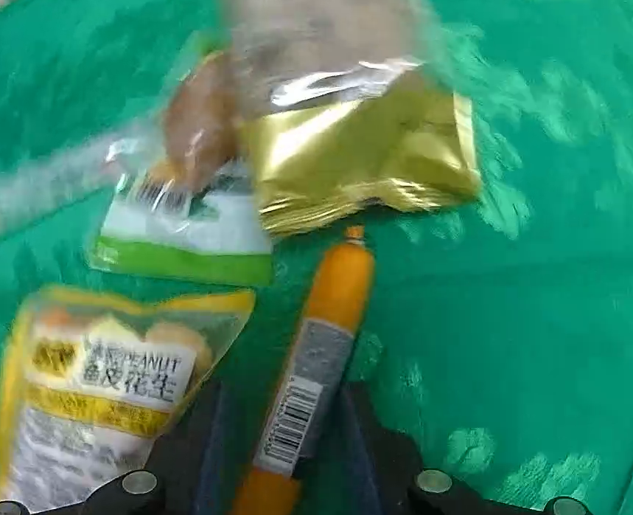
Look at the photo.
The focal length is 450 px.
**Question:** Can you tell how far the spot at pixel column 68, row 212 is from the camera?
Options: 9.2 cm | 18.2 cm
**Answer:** 18.2 cm

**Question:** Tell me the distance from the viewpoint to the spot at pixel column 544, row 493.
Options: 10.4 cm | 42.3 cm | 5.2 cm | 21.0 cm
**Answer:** 10.4 cm

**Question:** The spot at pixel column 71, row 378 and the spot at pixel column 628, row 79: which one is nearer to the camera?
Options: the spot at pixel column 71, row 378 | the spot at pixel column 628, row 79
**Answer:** the spot at pixel column 71, row 378

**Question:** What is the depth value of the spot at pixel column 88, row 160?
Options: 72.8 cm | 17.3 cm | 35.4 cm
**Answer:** 17.3 cm

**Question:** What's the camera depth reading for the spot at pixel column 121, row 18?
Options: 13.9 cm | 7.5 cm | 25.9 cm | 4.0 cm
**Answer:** 25.9 cm

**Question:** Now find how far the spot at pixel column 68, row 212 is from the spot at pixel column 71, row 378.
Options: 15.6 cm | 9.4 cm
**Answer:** 9.4 cm

